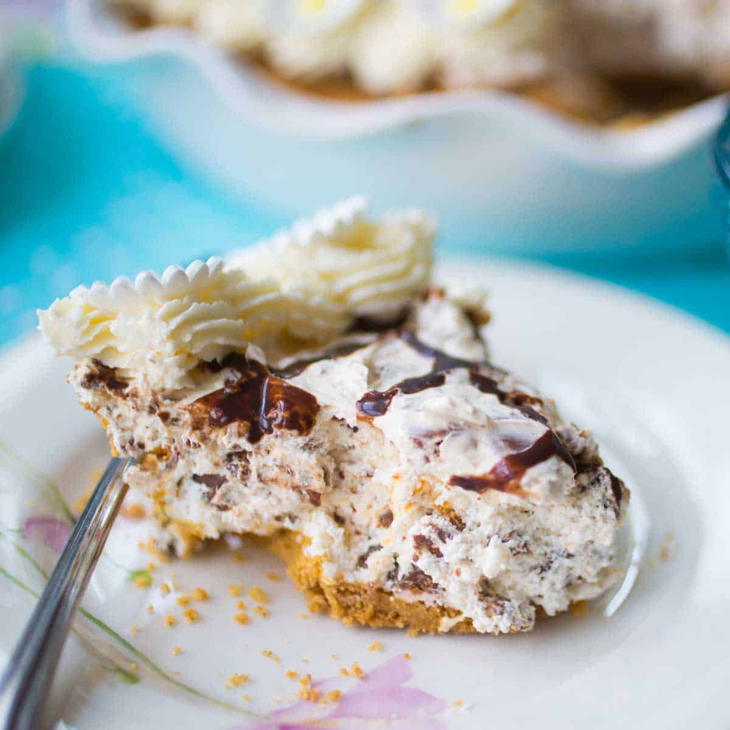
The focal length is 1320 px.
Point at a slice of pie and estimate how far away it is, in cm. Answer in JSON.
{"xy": [345, 426], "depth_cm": 22.5}
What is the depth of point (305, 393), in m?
0.225
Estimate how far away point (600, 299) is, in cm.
29.9
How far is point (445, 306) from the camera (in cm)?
25.5
